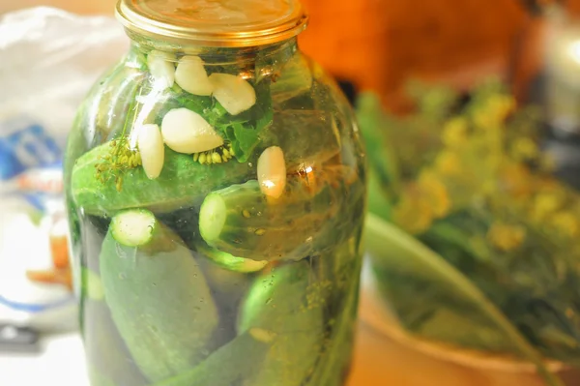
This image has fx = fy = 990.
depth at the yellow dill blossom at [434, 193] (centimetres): 68
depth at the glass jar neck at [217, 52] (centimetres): 45
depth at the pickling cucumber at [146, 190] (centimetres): 45
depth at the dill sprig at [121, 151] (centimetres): 46
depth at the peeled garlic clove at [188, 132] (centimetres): 45
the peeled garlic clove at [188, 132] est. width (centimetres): 2
